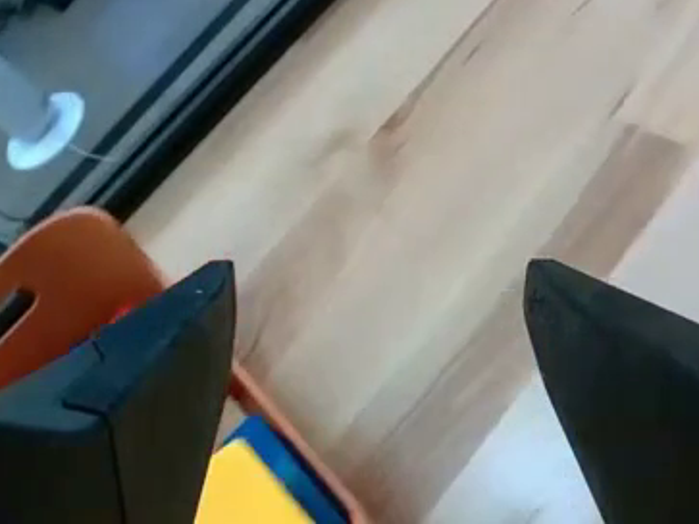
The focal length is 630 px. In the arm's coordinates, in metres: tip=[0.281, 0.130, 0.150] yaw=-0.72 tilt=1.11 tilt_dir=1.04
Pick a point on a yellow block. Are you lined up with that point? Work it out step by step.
Yellow block: pixel (258, 476)
Where the gripper would land if lowered vertically: (503, 500)
Offset right in the image ≈ -0.059 m
Offset up in the image ≈ -0.005 m (as if seen from straight overhead; perspective puts the point's pixel above the landing spot)
Image right, in the arm's axes = (cos(yaw), sin(yaw)) = (cos(-0.72), sin(-0.72)) = (0.752, -0.659)
Image up, in the arm's axes = (-sin(yaw), cos(yaw)) = (0.659, 0.752)
Move = offset right × image right + offset up × image up = -0.059 × (0.752, -0.659) + (-0.005) × (0.659, 0.752) = (-0.048, 0.035) m
Goal = tip + move = (0.281, 0.130) + (-0.048, 0.035) = (0.233, 0.165) m
Distance to move = √((-0.048)² + 0.035²) = 0.059 m
Lined up (within 0.02 m)? 0.059 ≥ 0.02, so no
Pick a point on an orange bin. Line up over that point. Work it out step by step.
Orange bin: pixel (27, 313)
Where the gripper would land if lowered vertically: (503, 500)
Offset right in the image ≈ -0.181 m
Offset up in the image ≈ 0.077 m
Image right, in the arm's axes = (cos(yaw), sin(yaw)) = (cos(-0.72), sin(-0.72)) = (0.752, -0.659)
Image up, in the arm's axes = (-sin(yaw), cos(yaw)) = (0.659, 0.752)
Move = offset right × image right + offset up × image up = -0.181 × (0.752, -0.659) + 0.077 × (0.659, 0.752) = (-0.085, 0.177) m
Goal = tip + move = (0.281, 0.130) + (-0.085, 0.177) = (0.196, 0.307) m
Distance to move = √((-0.085)² + 0.177²) = 0.196 m
Lined up before moving (within 0.02 m)? 0.196 ≥ 0.02, so no
